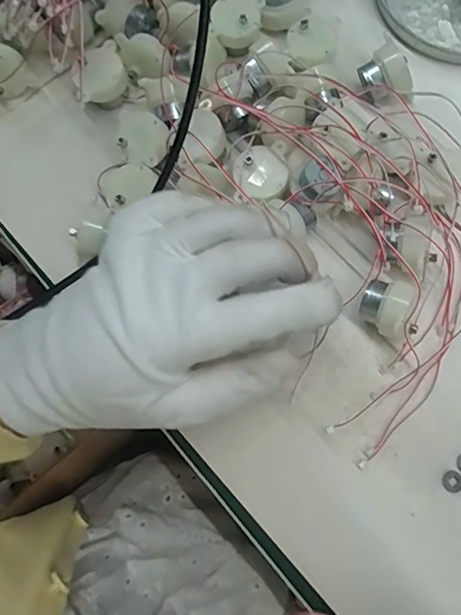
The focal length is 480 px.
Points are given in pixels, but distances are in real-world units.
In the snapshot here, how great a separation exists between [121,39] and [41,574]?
0.303 metres

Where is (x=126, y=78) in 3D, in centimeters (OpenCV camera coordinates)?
(-6.6, -14.6, 30.3)

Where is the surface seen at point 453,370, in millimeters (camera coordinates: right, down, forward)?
(126, 35, 265)

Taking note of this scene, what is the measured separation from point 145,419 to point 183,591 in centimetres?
18.3

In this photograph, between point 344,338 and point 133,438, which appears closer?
point 344,338

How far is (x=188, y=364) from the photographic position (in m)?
0.227

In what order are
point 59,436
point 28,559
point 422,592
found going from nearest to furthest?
point 422,592 < point 28,559 < point 59,436

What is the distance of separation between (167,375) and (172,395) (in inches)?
0.41

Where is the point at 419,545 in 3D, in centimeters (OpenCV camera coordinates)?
(9.6, 11.9, 24.8)

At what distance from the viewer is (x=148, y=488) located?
405 millimetres

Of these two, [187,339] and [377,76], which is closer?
[187,339]

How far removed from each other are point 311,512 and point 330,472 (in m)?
0.022

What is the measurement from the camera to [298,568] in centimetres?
25.3

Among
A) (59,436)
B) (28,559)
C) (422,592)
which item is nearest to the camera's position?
(422,592)

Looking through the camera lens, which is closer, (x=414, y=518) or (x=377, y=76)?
(x=414, y=518)

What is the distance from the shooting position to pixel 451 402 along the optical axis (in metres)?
0.263

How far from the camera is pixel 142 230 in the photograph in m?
0.238

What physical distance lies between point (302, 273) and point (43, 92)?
0.229 meters

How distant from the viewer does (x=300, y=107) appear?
0.918 ft

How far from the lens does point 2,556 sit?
26.2cm

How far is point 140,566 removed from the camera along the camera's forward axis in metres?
0.344

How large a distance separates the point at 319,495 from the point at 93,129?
26.4cm

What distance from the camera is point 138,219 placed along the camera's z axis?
24.0 cm
